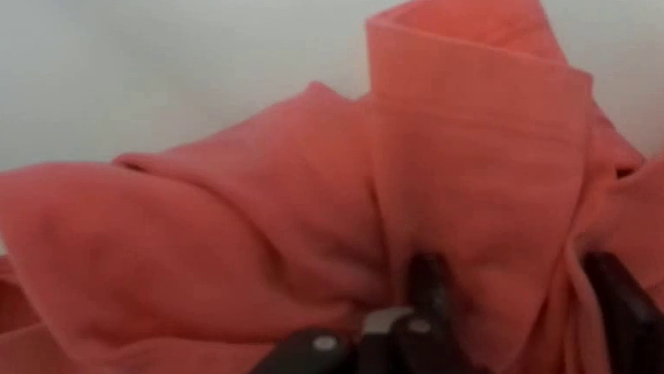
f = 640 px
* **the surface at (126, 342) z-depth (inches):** 6
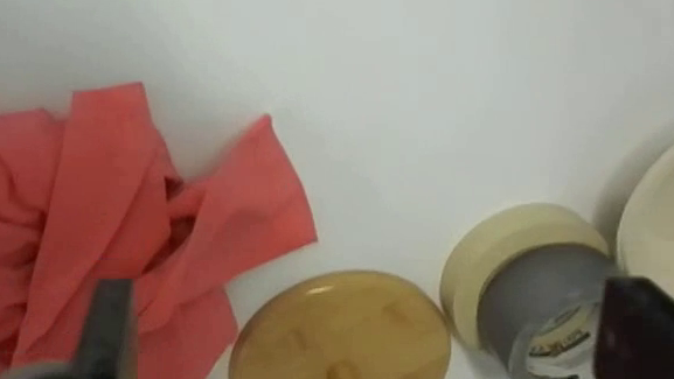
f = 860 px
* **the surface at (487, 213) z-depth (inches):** 24
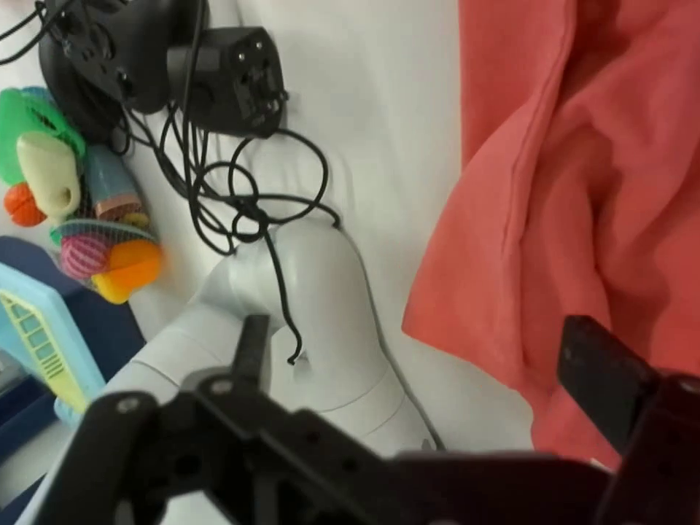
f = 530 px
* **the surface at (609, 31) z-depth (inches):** 8
